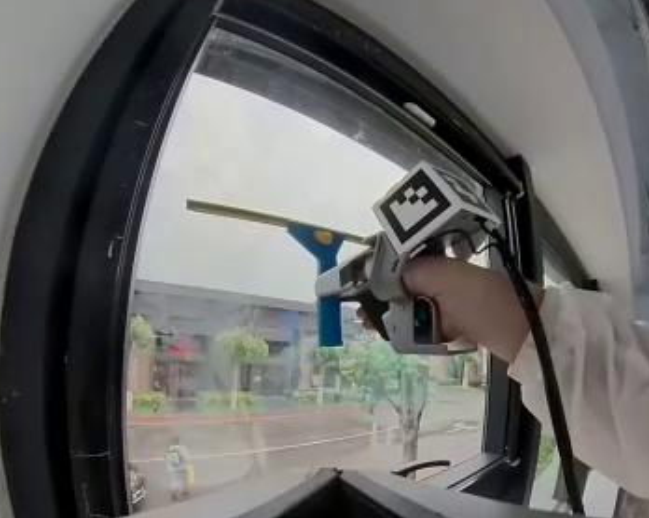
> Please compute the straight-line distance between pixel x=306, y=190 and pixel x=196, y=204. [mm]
169 millimetres.
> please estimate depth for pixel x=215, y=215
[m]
0.364 metres.
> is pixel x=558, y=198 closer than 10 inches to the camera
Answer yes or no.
No.
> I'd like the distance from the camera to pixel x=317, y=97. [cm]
50.6 centimetres.
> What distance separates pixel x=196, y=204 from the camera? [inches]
13.8 inches.
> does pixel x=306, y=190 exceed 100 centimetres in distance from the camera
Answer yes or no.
No.
